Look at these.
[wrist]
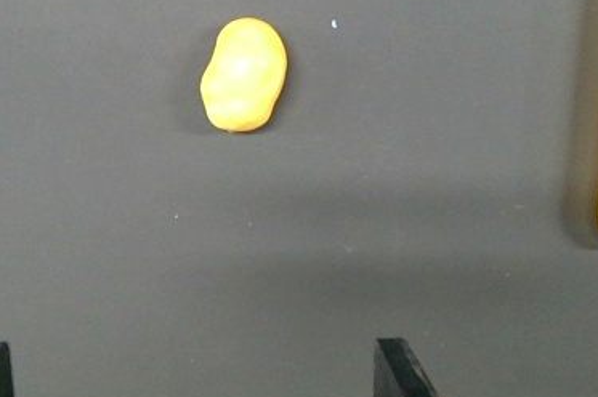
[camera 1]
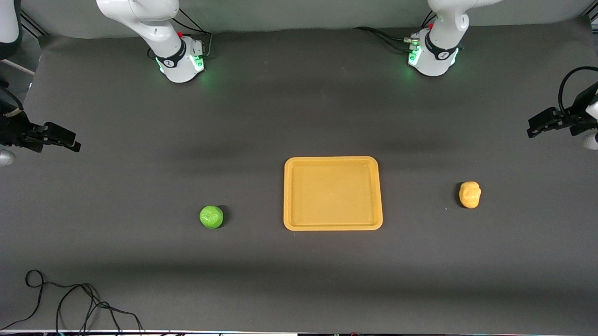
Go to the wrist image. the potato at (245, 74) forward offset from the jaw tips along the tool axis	341 mm
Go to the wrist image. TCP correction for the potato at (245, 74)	19 mm right, 90 mm up
